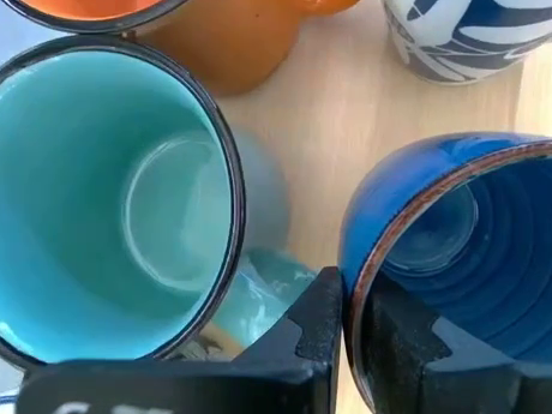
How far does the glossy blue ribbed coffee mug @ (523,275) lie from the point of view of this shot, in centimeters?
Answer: 12.6cm
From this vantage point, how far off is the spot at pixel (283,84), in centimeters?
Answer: 20.9cm
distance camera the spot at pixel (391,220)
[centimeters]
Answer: 7.9cm
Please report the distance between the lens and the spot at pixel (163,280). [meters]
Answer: 0.218m
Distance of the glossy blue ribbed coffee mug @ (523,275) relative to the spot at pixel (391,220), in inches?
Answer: 3.2in
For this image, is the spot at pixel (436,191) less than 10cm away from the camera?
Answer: yes
